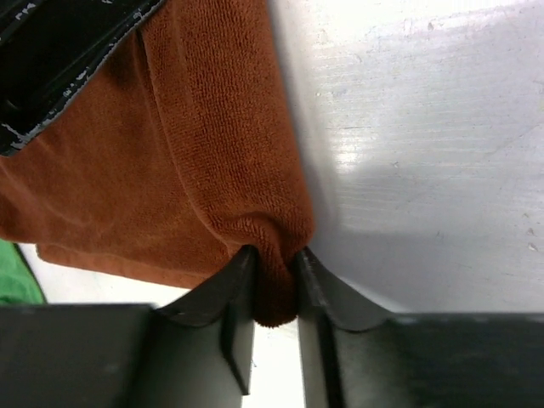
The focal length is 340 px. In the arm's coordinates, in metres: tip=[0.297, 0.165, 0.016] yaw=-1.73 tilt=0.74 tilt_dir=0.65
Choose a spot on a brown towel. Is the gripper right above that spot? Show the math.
Brown towel: pixel (205, 191)
Where the gripper would land: (285, 242)
Offset right in the picture ≈ -0.025 m
Offset up in the picture ≈ 0.027 m
Picture right, in the arm's axes = (cos(yaw), sin(yaw)) = (cos(-1.73), sin(-1.73)) = (-0.159, -0.987)
Picture up, in the arm's axes = (-sin(yaw), cos(yaw)) = (0.987, -0.159)
Move = offset right · picture right + offset up · picture up = -0.025 · (-0.159, -0.987) + 0.027 · (0.987, -0.159) = (0.031, 0.020) m
Goal = tip + move = (0.297, 0.165) + (0.031, 0.020) = (0.328, 0.185) m
Distance to move = √(0.031² + 0.020²) = 0.037 m
Lined up (within 0.02 m)? 0.037 ≥ 0.02, so no
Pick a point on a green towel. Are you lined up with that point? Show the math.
Green towel: pixel (19, 288)
Where the gripper would land: (285, 242)
Offset right in the picture ≈ -0.395 m
Offset up in the picture ≈ -0.181 m
Picture right, in the arm's axes = (cos(yaw), sin(yaw)) = (cos(-1.73), sin(-1.73)) = (-0.159, -0.987)
Picture up, in the arm's axes = (-sin(yaw), cos(yaw)) = (0.987, -0.159)
Move = offset right · picture right + offset up · picture up = -0.395 · (-0.159, -0.987) + (-0.181) · (0.987, -0.159) = (-0.116, 0.419) m
Goal = tip + move = (0.297, 0.165) + (-0.116, 0.419) = (0.181, 0.584) m
Distance to move = √((-0.116)² + 0.419²) = 0.435 m
Lined up (within 0.02 m)? 0.435 ≥ 0.02, so no
